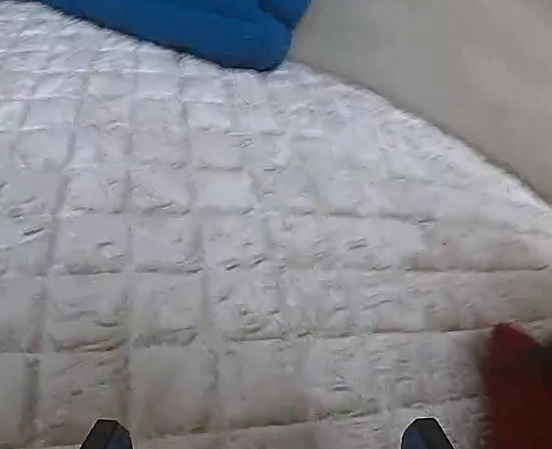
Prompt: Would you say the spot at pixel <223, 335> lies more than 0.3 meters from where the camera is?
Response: no

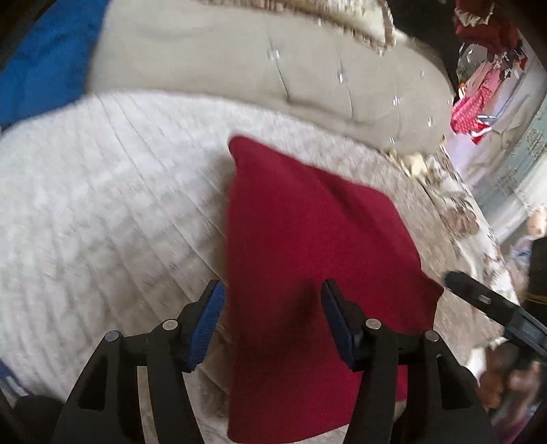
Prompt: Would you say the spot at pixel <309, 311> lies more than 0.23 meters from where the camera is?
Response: no

